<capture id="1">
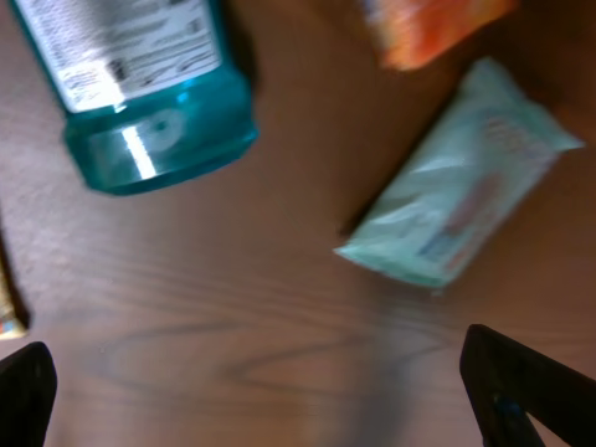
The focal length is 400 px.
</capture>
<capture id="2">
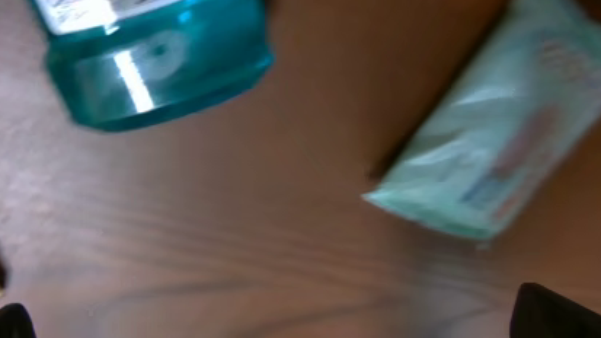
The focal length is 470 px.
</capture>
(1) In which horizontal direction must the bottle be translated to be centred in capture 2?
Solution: right
